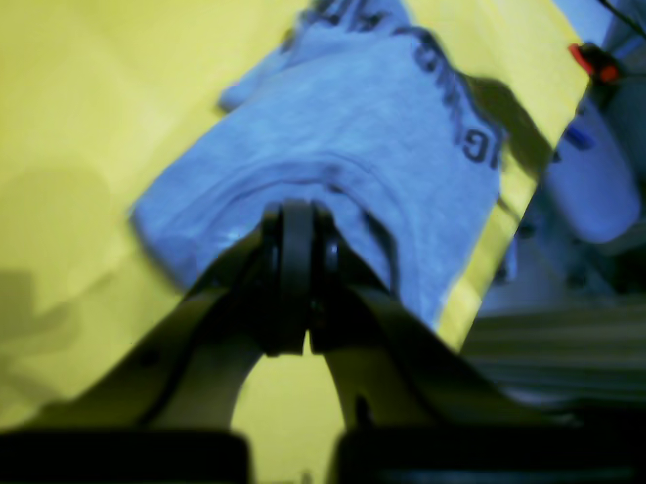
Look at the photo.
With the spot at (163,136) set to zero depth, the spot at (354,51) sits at 8.0 cm.
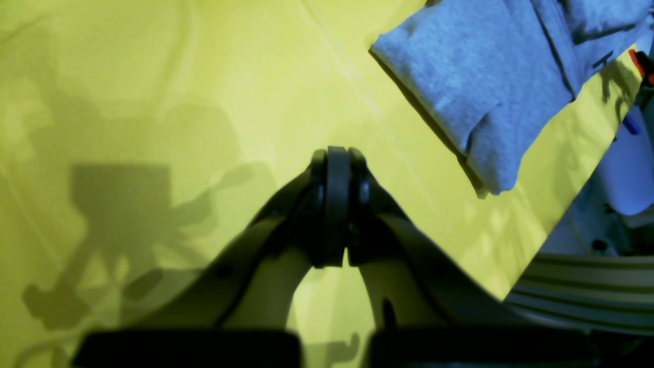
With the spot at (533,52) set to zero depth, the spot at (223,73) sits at -14.3 cm.
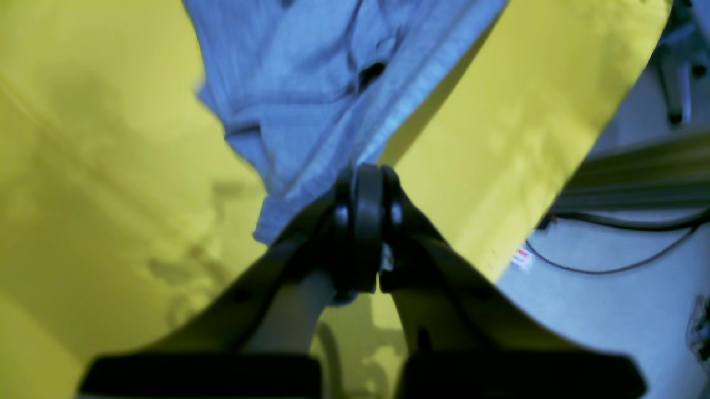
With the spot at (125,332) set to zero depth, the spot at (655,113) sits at 89.1 cm.
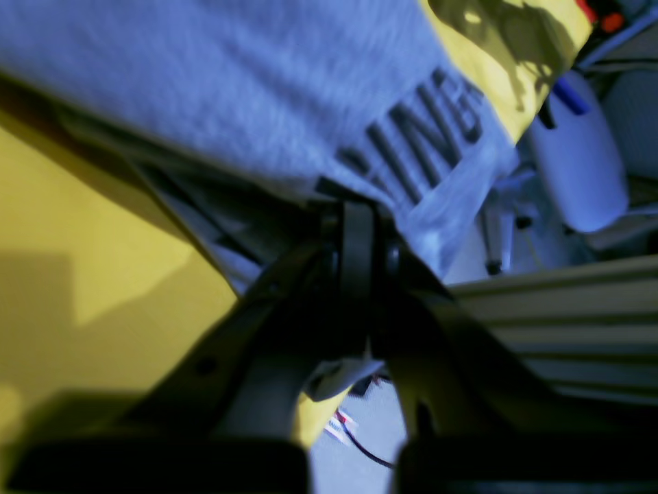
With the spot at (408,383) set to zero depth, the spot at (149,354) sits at 5.9 cm.
